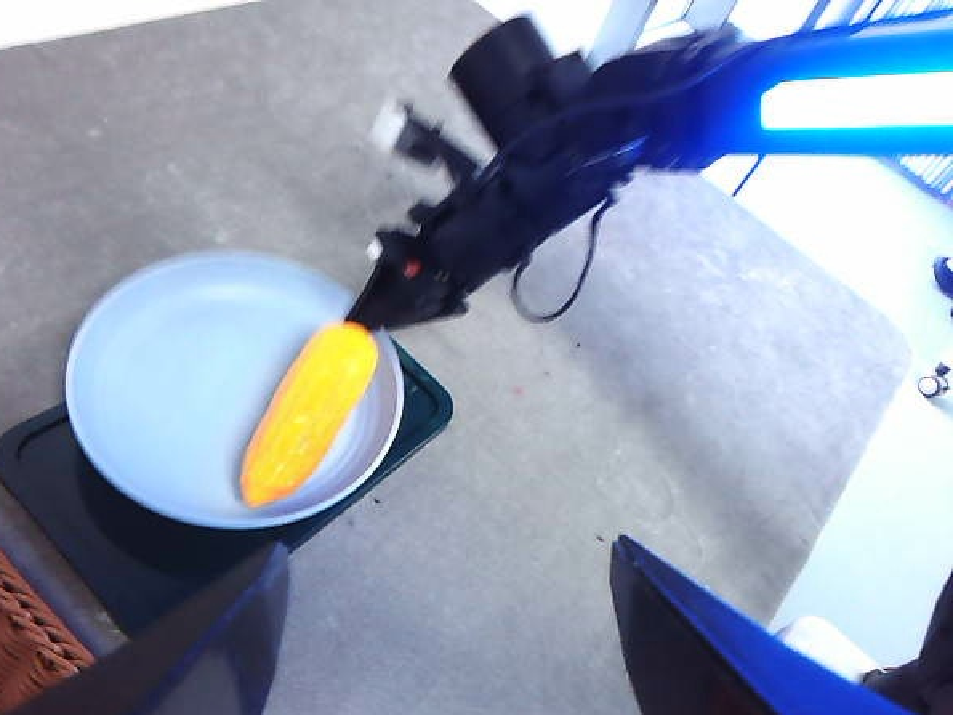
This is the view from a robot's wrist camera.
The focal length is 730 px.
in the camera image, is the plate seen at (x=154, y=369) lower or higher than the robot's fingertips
higher
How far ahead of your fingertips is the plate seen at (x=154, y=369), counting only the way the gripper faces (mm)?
360
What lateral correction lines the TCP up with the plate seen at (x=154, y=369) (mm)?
left by 202
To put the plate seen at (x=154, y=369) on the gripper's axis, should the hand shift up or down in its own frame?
down
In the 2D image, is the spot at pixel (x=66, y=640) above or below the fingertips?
below
